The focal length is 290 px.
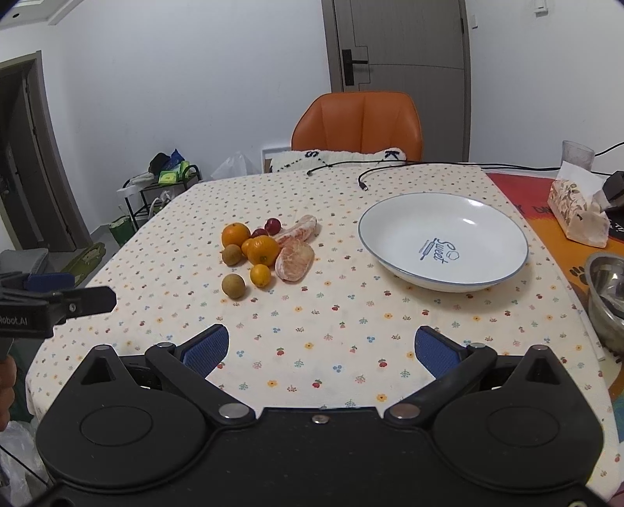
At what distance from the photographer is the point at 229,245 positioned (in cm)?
36.8

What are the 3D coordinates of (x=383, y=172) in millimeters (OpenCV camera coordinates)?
(137, -187, 610)

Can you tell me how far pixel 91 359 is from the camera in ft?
0.21

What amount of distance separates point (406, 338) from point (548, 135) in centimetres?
113.2

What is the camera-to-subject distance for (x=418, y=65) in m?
1.42

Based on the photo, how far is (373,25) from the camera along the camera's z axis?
130.1 cm

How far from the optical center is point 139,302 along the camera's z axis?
32.3cm

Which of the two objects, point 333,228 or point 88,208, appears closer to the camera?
point 333,228

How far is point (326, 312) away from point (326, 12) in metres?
1.81

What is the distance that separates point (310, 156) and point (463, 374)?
0.95 metres

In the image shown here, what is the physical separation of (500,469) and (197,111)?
2.15 m

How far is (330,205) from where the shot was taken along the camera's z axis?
48.6 cm

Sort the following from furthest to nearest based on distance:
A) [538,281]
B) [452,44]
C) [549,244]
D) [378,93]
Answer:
[452,44] > [378,93] > [549,244] > [538,281]

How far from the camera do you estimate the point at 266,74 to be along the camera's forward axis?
5.082ft

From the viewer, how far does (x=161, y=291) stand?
33.9 cm

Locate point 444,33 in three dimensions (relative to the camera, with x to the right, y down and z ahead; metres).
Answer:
(0.757, -1.370, 1.262)

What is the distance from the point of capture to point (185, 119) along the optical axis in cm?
172.9

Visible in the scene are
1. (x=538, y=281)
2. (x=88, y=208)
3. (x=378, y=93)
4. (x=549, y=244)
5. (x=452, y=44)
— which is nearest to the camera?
(x=538, y=281)

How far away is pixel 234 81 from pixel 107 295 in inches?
74.04

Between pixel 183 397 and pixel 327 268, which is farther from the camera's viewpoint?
pixel 327 268

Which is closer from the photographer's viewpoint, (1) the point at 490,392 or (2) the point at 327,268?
(1) the point at 490,392

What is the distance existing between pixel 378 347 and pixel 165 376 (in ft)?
0.67

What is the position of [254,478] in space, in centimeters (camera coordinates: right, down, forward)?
(-1.1, 3.8, 3.8)
